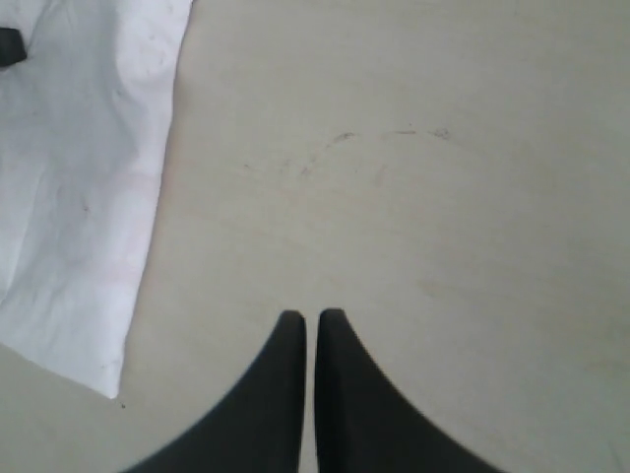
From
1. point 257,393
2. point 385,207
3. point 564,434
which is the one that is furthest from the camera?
point 385,207

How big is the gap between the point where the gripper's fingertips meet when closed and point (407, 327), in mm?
99

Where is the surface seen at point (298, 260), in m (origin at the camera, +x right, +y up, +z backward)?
(-0.007, -0.022, -0.245)

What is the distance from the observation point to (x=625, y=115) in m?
0.174

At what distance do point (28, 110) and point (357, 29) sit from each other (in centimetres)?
26.8

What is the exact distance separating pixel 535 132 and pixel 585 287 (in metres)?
0.061

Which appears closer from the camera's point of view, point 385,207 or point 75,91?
point 385,207

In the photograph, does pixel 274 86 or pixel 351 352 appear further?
pixel 274 86

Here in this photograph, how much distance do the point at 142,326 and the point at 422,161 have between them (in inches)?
7.97

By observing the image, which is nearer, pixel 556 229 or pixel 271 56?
pixel 556 229

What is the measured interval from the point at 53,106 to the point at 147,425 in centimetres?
22.5

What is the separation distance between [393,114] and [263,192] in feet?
0.270

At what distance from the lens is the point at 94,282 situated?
1.089 feet

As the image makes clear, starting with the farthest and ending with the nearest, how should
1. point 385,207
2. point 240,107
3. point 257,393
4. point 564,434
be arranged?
1. point 240,107
2. point 385,207
3. point 564,434
4. point 257,393

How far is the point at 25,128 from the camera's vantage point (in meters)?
0.366

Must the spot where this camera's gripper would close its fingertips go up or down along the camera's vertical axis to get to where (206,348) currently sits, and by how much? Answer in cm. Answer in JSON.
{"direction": "down", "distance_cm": 4.2}

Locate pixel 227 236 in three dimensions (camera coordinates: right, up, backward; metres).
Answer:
(-0.048, -0.012, -0.274)

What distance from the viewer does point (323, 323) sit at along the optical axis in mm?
108

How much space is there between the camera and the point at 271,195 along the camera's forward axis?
0.854 feet

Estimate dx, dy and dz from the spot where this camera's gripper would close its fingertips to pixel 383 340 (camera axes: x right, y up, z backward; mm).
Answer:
(31, -23, -94)

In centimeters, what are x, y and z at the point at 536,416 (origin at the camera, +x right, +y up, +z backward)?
(8.1, -7.3, -17.8)

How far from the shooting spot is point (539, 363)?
0.589 ft

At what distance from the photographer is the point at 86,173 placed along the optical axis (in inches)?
12.77

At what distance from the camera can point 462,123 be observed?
0.207 metres

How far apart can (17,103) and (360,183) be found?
0.301m

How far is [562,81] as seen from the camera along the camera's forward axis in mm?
187

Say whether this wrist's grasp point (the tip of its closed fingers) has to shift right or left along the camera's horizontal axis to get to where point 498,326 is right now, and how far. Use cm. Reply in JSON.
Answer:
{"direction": "right", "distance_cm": 7.2}
